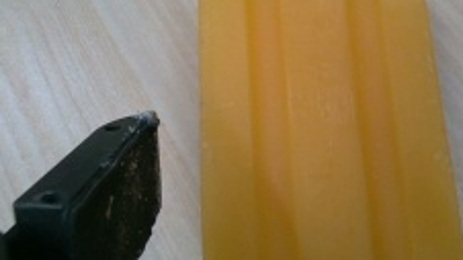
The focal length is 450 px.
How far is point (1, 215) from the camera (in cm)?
15.0
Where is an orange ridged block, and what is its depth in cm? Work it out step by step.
Location: (326, 136)
Edges: (201, 141), (442, 127)
Apparent size = sqrt((442 - 201)^2 + (141 - 127)^2) = 241 px
Actual size ≈ 6.9 cm
Depth = focal length * actual size / apparent size = 450 * 6.9 / 241 = 12.9 cm
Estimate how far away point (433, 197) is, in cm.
12.2
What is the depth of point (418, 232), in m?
0.120
